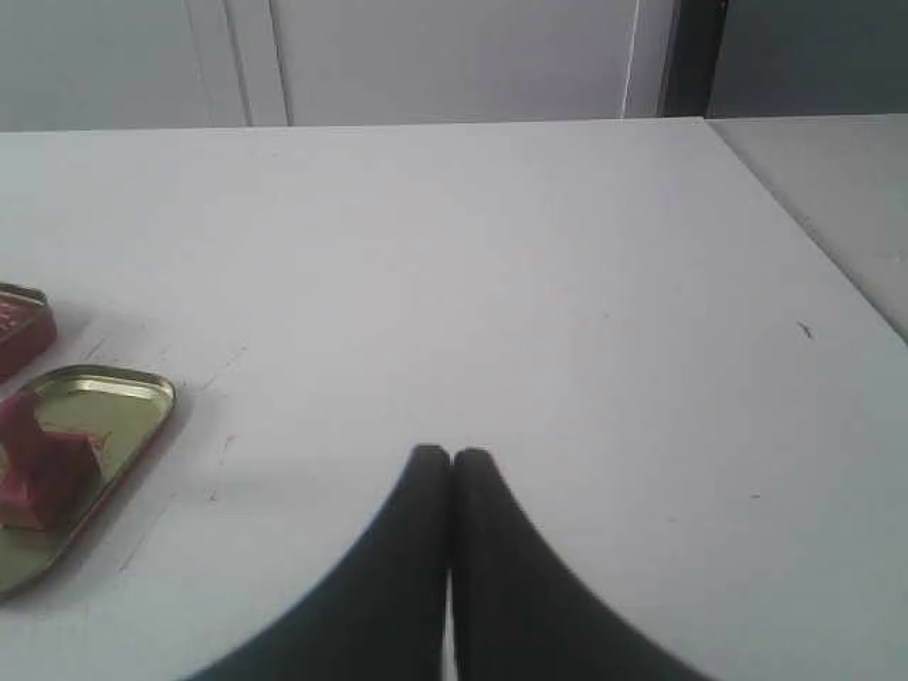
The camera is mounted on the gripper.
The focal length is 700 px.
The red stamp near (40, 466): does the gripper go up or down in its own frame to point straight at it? Down.
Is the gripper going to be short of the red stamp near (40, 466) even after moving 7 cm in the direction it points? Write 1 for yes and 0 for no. 1
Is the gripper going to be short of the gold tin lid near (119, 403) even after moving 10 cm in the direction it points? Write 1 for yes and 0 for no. 1
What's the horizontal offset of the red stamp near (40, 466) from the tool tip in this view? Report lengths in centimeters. Left: 18.2 cm.
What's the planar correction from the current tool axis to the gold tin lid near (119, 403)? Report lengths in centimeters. Left: 17.5 cm, down: 10.7 cm.
